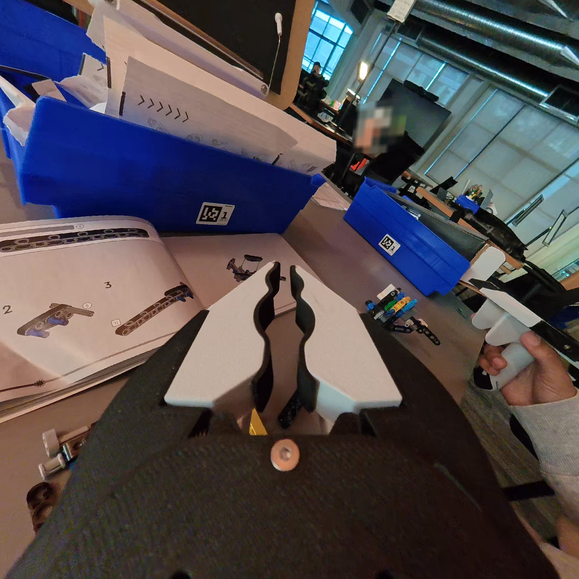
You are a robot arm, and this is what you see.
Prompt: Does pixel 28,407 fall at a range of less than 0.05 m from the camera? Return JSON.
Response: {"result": false}

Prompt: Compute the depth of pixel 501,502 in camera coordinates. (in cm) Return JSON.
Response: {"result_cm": 4.7}

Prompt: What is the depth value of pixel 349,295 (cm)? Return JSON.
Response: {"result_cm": 36.2}

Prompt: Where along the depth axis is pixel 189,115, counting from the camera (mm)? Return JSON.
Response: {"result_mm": 184}

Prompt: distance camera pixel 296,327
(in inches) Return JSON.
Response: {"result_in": 10.2}

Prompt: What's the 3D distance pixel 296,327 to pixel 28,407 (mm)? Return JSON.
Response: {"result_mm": 197}

